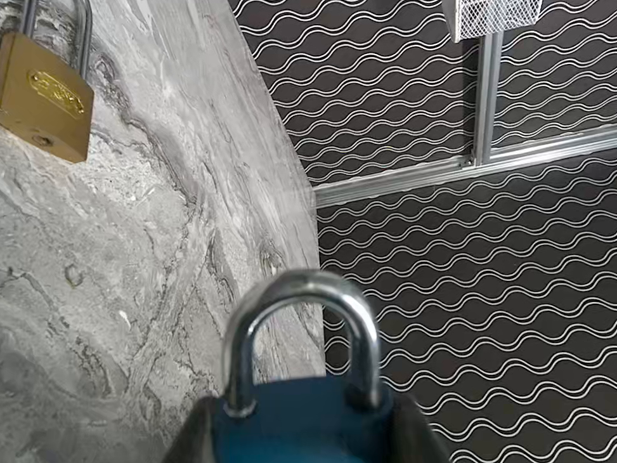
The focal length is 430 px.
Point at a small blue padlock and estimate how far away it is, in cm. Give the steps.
Position in the image: (302, 434)
Opposite edges: (212, 421), (389, 421)
Apparent span = 389 − 212 = 177 px
Real span ≈ 3.5 cm
Depth = focal length × real span ÷ apparent span = 430 × 3.5 ÷ 177 = 8.5 cm
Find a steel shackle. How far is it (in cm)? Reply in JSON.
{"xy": [297, 286], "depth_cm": 7.8}
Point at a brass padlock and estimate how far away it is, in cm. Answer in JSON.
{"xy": [39, 99], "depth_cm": 22.2}
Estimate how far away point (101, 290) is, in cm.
26.1
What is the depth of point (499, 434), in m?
0.707
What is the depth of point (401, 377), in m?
0.800
